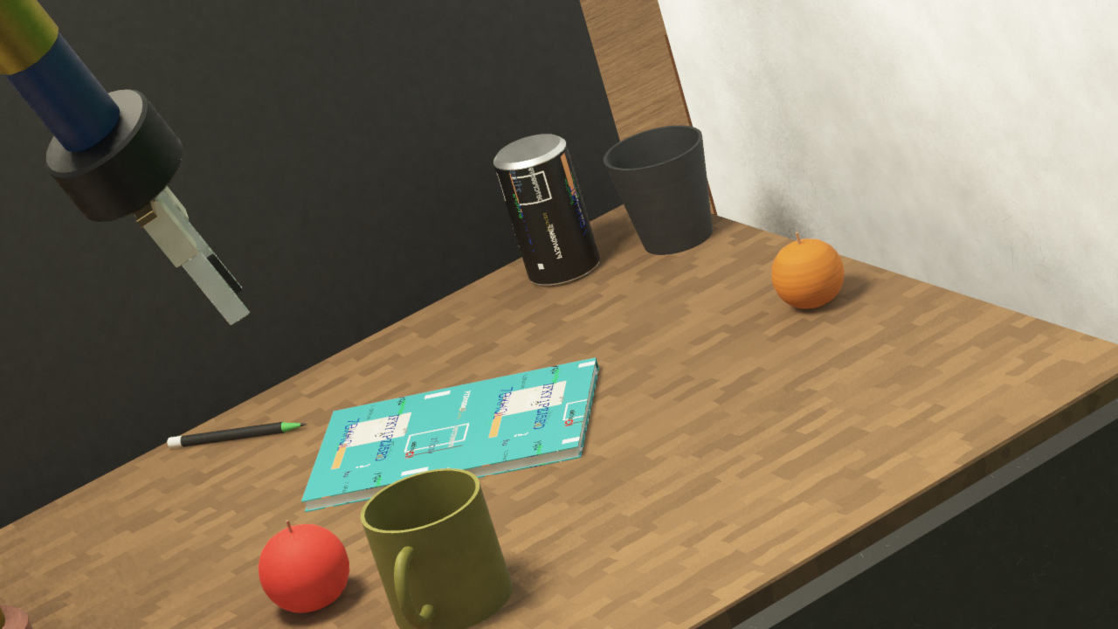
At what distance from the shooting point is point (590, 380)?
103.94 inches

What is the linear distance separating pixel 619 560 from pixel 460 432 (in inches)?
11.36

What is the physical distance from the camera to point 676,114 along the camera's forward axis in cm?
549.7

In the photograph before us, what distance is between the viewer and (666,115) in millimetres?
5502

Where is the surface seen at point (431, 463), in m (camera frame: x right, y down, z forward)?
(-0.101, 0.119, 2.582)

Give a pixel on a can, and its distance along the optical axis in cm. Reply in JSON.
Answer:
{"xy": [547, 210], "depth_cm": 282.4}

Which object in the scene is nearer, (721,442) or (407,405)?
(721,442)

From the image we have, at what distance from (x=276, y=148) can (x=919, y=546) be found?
104.7cm

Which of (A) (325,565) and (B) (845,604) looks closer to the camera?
(B) (845,604)

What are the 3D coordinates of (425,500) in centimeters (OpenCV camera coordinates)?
(-9.8, 13.7, 239.8)

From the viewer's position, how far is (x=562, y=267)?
9.337 feet

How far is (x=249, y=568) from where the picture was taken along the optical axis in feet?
8.291

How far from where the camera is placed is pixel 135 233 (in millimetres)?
2777

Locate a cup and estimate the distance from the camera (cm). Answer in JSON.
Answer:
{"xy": [664, 187], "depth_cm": 281.6}

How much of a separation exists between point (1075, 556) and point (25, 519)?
1.050 metres

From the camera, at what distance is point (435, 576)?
2.325 m

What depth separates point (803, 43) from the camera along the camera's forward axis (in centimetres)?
279.6

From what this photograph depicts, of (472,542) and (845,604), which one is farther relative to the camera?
(472,542)

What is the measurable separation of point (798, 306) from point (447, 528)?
1.541 ft
